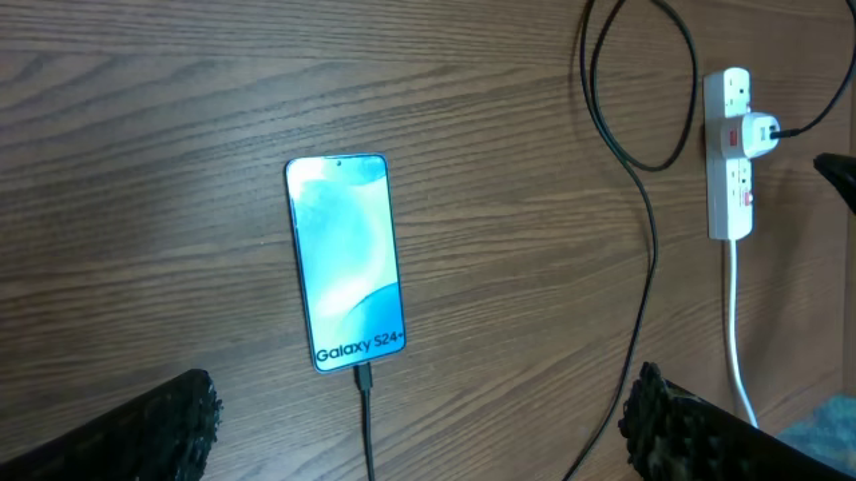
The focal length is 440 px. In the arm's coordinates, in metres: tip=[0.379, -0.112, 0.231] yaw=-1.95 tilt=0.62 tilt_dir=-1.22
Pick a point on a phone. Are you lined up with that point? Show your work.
Phone: pixel (337, 185)
Where the gripper would land if lowered straight down: (266, 269)
Offset right in the picture ≈ 0.049 m
Offset up in the picture ≈ 0.060 m
Picture right, in the arm's axes = (cos(yaw), sin(yaw)) = (cos(-1.95), sin(-1.95)) = (-0.370, -0.929)
Picture up, in the arm's axes = (-sin(yaw), cos(yaw)) = (0.929, -0.370)
Move = offset right · picture right + offset up · picture up = 0.049 · (-0.370, -0.929) + 0.060 · (0.929, -0.370) = (0.038, -0.068) m
Goal = tip + move = (0.379, -0.112) + (0.038, -0.068) = (0.417, -0.180) m
Distance to move = √(0.038² + (-0.068)²) = 0.078 m
Lined up (within 0.02 m)? 0.078 ≥ 0.02, so no
